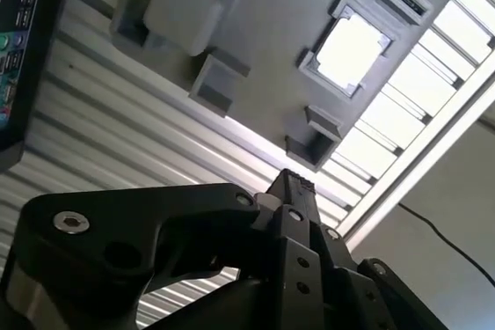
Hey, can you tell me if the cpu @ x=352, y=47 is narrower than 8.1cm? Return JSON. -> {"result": true}
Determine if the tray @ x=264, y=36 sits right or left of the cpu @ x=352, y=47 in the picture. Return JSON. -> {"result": "left"}
